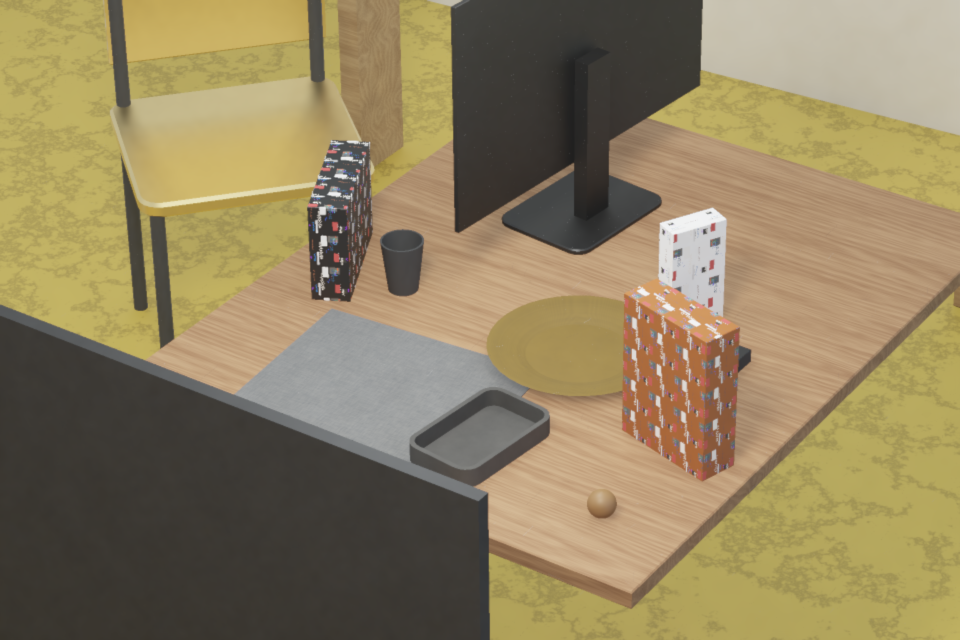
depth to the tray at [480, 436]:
4.10 m
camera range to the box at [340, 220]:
4.34 m
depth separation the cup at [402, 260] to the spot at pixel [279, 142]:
1.17 m
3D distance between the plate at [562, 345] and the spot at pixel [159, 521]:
0.81 m
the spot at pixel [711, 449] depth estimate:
4.00 m
